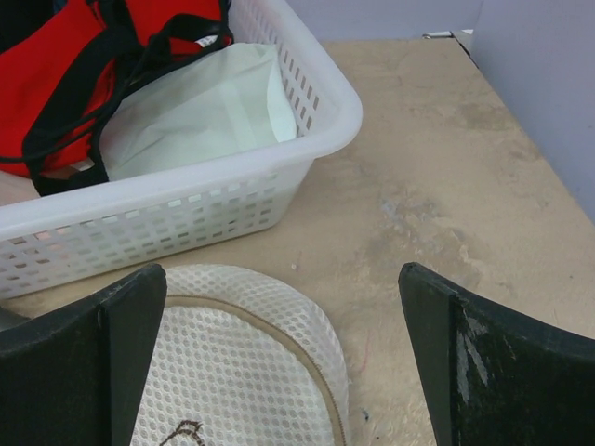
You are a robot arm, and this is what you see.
The surface at (566,42) or the surface at (299,327): which one is nearer the camera?
[1] the surface at (566,42)
[2] the surface at (299,327)
2
Under 50 cm from the camera, the surface at (552,315)?
[1] Yes
[2] No
1
Tell me the distance from the viewpoint to the surface at (484,334).
[1] 8.8 cm
[2] 3.2 cm
[3] 5.3 cm
1
Which one is closer to the lens, the surface at (383,260) or the surface at (222,334), in this image?
[1] the surface at (222,334)
[2] the surface at (383,260)
1
Give the depth of the surface at (276,427) relative to the camera.
[1] 16.9 cm
[2] 55.5 cm
[3] 30.6 cm
1
